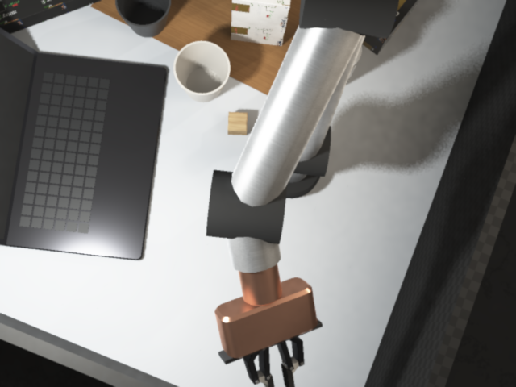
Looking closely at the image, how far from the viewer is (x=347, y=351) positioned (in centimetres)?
126.4

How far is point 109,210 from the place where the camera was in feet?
4.179

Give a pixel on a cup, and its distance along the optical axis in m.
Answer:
(144, 15), 1.341 m

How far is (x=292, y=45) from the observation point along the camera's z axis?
2.505 ft

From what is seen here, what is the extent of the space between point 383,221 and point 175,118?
0.392 meters

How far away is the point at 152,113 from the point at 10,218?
289mm

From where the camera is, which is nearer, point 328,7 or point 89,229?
point 328,7

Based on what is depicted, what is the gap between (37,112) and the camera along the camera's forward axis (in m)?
1.297

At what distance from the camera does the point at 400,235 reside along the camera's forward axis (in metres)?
1.300

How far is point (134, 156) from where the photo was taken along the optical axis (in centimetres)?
129.1

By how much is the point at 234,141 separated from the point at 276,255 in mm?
450

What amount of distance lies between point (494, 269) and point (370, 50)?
3.032 ft

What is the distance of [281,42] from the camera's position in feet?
4.361

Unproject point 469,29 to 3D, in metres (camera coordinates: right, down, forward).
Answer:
(0.373, -0.289, 1.369)

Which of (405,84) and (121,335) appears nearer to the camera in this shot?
(121,335)

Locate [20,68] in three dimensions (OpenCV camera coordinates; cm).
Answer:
(-38.9, -20.4, 127.2)

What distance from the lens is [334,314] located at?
1273 mm

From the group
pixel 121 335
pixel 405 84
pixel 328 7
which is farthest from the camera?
pixel 405 84
